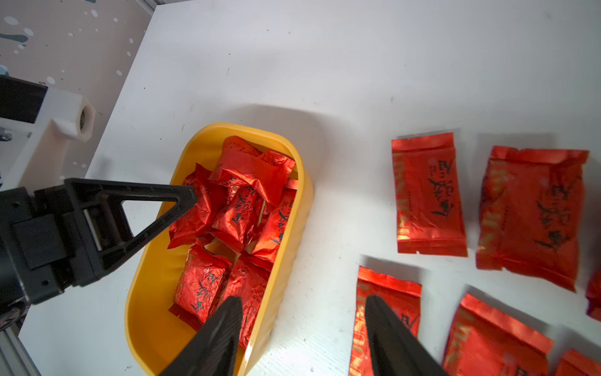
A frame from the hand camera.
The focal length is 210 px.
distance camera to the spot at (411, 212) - 198 mm
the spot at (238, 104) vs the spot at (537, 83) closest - the spot at (537, 83)
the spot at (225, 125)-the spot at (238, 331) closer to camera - the spot at (238, 331)
